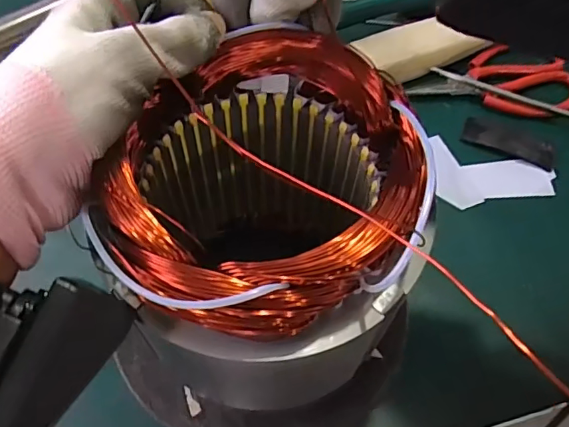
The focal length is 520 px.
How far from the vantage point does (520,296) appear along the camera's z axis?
368mm

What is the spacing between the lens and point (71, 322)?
0.186m

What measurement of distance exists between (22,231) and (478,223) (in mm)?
323

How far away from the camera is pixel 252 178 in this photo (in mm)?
319

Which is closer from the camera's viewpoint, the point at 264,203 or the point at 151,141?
the point at 151,141

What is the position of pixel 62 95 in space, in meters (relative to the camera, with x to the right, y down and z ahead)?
(-0.075, -0.040, 0.176)

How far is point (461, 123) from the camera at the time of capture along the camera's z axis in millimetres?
443

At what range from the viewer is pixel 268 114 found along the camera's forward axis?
27.3 centimetres

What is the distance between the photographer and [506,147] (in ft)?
1.397

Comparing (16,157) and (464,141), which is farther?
(464,141)

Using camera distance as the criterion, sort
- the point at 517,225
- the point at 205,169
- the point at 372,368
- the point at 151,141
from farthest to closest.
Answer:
1. the point at 517,225
2. the point at 372,368
3. the point at 205,169
4. the point at 151,141

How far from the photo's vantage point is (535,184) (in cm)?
41.4

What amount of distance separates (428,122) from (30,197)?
1.133 feet

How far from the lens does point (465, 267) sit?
0.383 metres

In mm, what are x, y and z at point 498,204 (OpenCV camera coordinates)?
(163, -6, 405)

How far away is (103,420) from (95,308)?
0.165 metres

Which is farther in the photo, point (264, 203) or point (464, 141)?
point (464, 141)

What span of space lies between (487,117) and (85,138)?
357 millimetres

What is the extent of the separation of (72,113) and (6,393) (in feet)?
0.326

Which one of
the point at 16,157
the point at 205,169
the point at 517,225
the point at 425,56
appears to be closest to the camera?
the point at 16,157

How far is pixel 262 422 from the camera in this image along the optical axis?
0.309 meters

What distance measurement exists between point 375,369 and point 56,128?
0.790ft

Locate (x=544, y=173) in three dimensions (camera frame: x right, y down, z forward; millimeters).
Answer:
(202, -30, 417)
